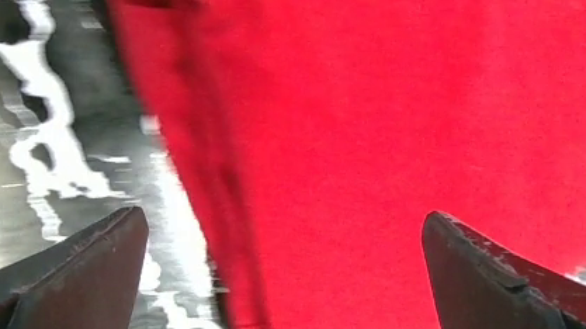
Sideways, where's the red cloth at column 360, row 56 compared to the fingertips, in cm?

2.7 to the right

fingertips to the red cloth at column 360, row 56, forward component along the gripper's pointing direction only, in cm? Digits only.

8.2

